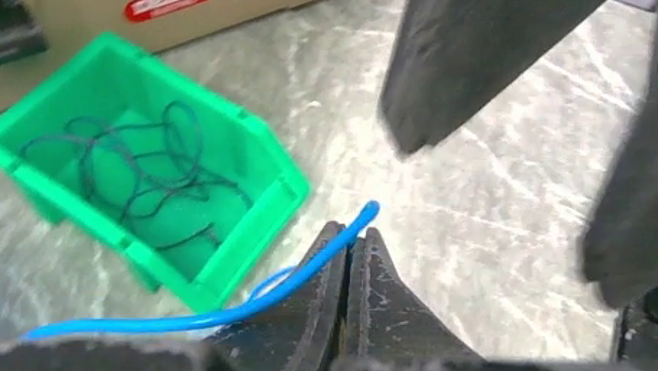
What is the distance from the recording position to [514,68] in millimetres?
110

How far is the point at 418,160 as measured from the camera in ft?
1.677

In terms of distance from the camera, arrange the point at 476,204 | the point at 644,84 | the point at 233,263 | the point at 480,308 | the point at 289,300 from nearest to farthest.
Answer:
the point at 289,300 → the point at 233,263 → the point at 480,308 → the point at 476,204 → the point at 644,84

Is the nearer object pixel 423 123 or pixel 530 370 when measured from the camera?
pixel 530 370

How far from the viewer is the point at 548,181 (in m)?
0.509

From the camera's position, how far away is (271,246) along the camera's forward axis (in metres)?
0.464

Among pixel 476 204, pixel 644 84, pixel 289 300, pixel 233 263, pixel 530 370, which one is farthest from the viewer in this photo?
pixel 644 84

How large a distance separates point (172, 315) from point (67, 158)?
14.6cm

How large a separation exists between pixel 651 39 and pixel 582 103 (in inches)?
5.13

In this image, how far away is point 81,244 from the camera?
0.459 m

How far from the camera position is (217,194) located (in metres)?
0.481

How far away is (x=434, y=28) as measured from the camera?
3.75 inches

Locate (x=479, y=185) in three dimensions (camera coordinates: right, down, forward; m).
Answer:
(0.124, 0.000, 0.504)

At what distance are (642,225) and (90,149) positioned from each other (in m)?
0.476

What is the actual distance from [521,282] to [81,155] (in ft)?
1.135

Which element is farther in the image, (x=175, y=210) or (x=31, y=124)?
(x=175, y=210)

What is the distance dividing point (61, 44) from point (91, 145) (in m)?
0.077

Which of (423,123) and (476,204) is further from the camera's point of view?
(476,204)

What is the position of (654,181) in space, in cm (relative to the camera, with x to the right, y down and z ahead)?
(3.5, 0.0, 6.4)

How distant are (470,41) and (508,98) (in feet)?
1.557

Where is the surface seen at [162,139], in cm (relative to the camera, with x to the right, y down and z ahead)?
(-12.8, -3.7, 50.0)

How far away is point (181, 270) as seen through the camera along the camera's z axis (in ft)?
1.473

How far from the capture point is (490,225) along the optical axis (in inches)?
19.12
